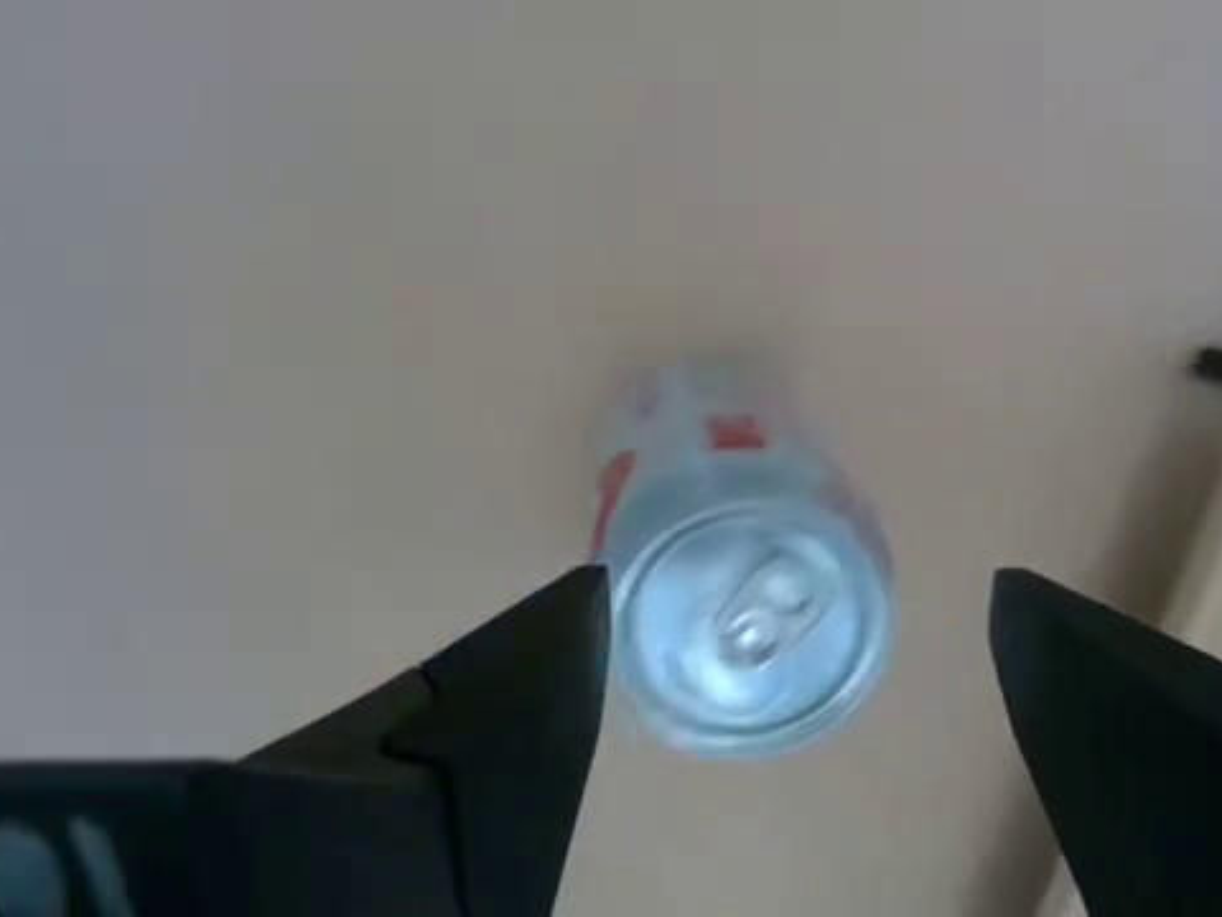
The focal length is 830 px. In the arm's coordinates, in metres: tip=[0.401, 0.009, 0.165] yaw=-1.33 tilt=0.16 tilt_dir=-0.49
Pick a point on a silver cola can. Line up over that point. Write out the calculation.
Silver cola can: at (737, 533)
Where the gripper would land: (761, 509)
Gap right in the picture ≈ -0.004 m
Gap up in the picture ≈ -0.004 m
Picture right, in the arm's axes = (cos(yaw), sin(yaw)) = (cos(-1.33), sin(-1.33)) = (0.238, -0.971)
Picture up, in the arm's axes = (-sin(yaw), cos(yaw)) = (0.971, 0.238)
Move = gap right × picture right + gap up × picture up = -0.004 × (0.238, -0.971) + (-0.004) × (0.971, 0.238) = (-0.005, 0.003) m
Goal = tip + move = (0.401, 0.009) + (-0.005, 0.003) = (0.396, 0.012) m
Length of the move = √((-0.005)² + 0.003²) = 0.006 m
Lined up before moving (within 0.02 m)? 0.006 < 0.02, so yes
